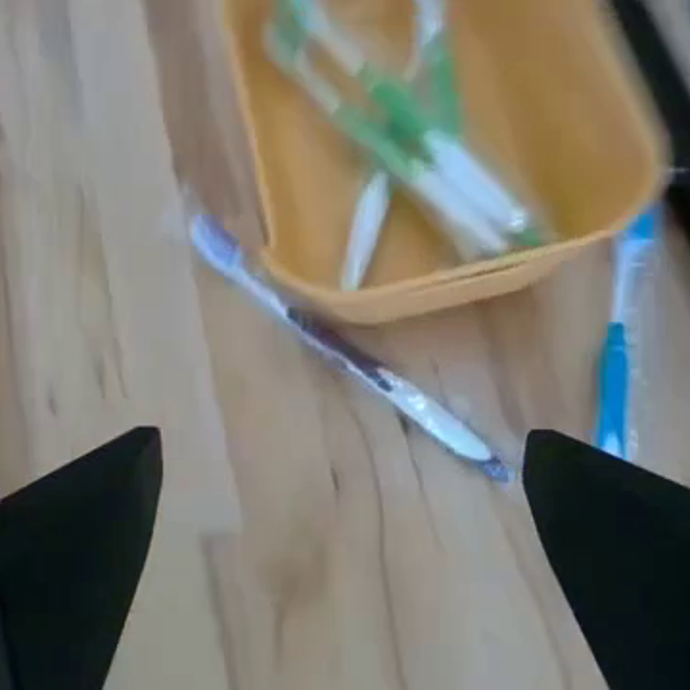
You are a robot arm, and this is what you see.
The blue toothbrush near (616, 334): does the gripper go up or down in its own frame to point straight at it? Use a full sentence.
In the tool frame, pointing straight at the blue toothbrush near (616, 334) requires the gripper to move down.

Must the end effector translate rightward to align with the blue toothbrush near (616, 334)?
yes

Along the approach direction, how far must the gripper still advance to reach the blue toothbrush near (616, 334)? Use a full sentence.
Measured along the approach axis, the fingertips are short of the blue toothbrush near (616, 334) by 15.8 cm.

